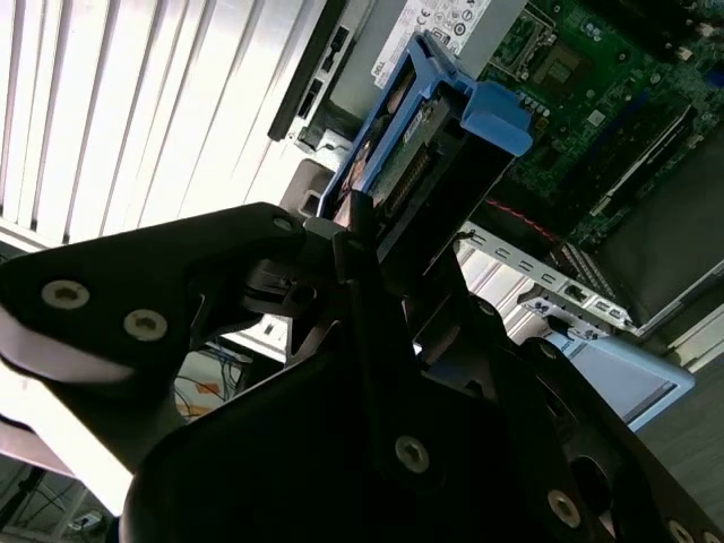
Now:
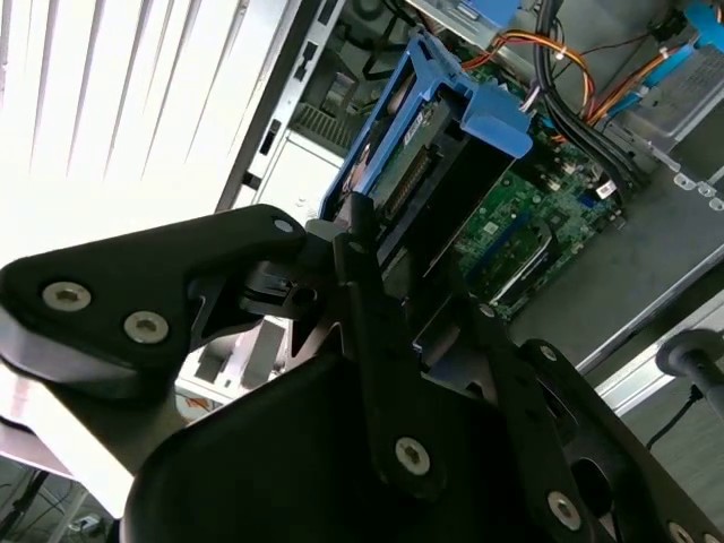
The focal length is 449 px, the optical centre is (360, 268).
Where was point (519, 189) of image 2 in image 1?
[636, 65]
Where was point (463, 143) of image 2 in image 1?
moved
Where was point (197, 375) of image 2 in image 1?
hidden
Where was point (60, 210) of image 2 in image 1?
[90, 109]
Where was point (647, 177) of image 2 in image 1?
out of view
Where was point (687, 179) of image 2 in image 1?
out of view
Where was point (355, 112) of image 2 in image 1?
out of view
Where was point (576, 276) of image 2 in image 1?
[697, 172]
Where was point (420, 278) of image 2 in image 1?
moved
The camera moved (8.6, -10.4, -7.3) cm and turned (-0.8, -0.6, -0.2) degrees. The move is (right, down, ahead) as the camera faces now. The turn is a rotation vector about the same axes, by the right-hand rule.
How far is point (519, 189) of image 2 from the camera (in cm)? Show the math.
Match in image 1: (636, 65)
Lens distortion: small
With the camera's turn undone = (636, 65) rotated by (0.8, 0.6, 0.2) degrees = (645, 57)
Parallax in y = 57 − 189 = -132 px
Pixels from centre = 57 − 268 = -211 px
Depth = (focal length × move down − pixels from centre × move ahead) ÷ parallax = (449 × (-10.4) − (-211) × (-7.3)) ÷ (-132) = (-4669.6 − 1540.3) ÷ (-132) = -6209.9 ÷ (-132) = 47.0 cm
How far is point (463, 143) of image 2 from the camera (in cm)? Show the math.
Match in image 1: it moved, so can't triangulate
Estimated depth ≈ 12.3 cm
